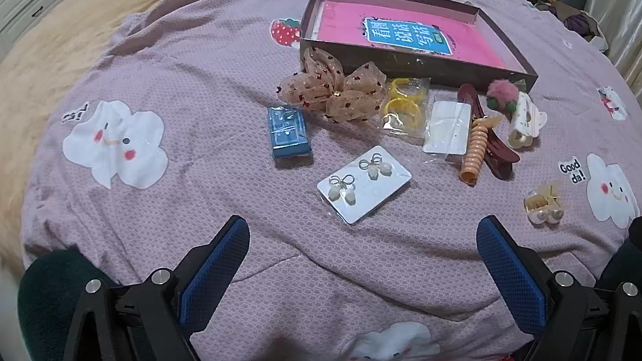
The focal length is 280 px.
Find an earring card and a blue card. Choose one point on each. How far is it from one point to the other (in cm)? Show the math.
Earring card: pixel (372, 193), depth ≈ 20.2 cm
Blue card: pixel (405, 34), depth ≈ 38.0 cm
Difference across the image ≈ 20.4 cm
Depth difference = 38.0 - 20.2 = 17.8 cm
Distance = √(difference across the image² + depth difference²) = √(20.4² + 17.8²) = 27.1 cm
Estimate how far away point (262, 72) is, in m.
0.283
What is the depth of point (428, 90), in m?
0.291
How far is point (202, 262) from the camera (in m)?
0.073
